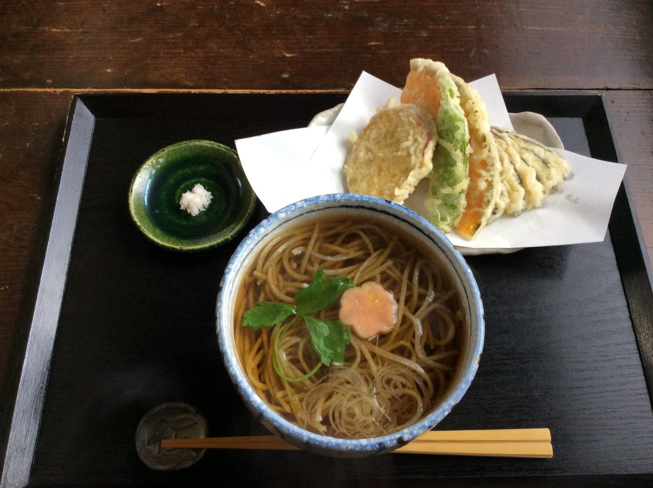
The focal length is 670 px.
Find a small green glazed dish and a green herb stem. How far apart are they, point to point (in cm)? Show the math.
Small green glazed dish: at (183, 180), depth ≈ 49.0 cm
Green herb stem: at (276, 357), depth ≈ 36.2 cm
Difference across the image ≈ 13.4 cm
Depth difference = 49.0 - 36.2 = 12.8 cm
Total distance = √(difference across the image² + depth difference²) = √(13.4² + 12.8²) = 18.5 cm
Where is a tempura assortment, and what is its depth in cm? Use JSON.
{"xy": [450, 154], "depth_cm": 42.1}
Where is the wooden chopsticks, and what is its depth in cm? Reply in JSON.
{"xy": [419, 445], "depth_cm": 38.8}
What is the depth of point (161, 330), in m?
0.435
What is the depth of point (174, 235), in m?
0.465
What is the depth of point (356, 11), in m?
0.587
